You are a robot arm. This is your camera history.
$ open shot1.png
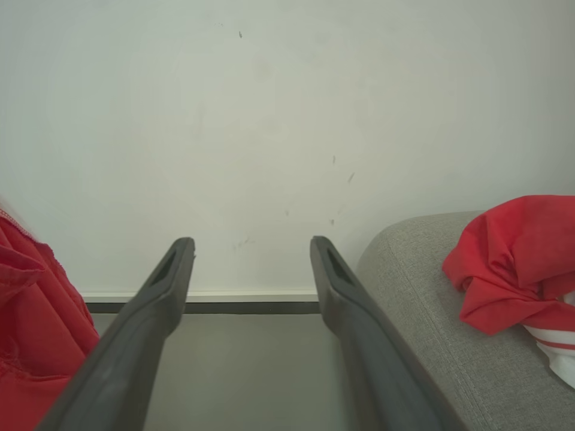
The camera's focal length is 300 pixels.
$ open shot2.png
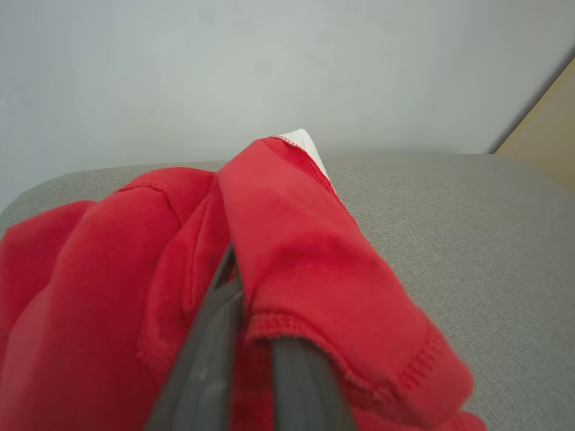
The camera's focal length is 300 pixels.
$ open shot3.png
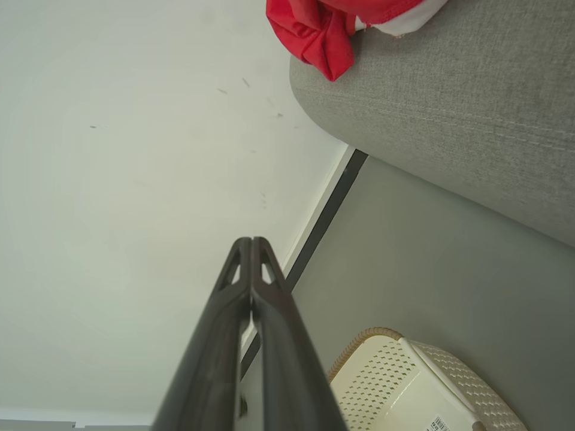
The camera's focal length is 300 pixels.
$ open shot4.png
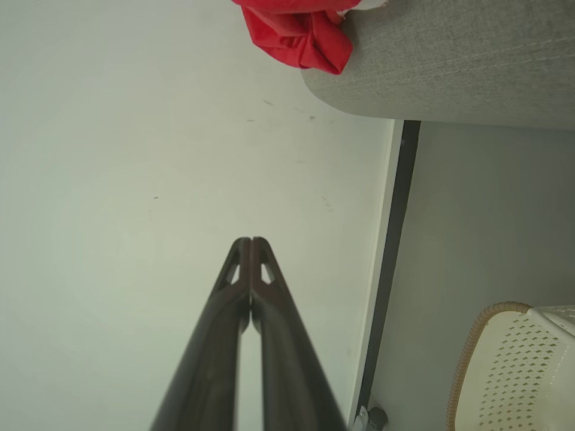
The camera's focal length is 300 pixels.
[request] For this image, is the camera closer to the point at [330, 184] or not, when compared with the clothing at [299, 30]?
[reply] No.
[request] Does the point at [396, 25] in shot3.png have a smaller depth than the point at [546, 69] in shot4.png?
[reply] No.
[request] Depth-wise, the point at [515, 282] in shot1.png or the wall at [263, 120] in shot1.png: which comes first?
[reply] point at [515, 282] in shot1.png
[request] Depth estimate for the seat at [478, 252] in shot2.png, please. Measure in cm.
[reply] 26.9
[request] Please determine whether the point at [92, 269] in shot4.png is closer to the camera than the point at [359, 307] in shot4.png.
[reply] Yes.
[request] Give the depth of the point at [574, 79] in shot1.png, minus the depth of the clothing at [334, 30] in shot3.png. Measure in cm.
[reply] 22.5
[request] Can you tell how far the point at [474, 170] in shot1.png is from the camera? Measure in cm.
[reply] 55.2
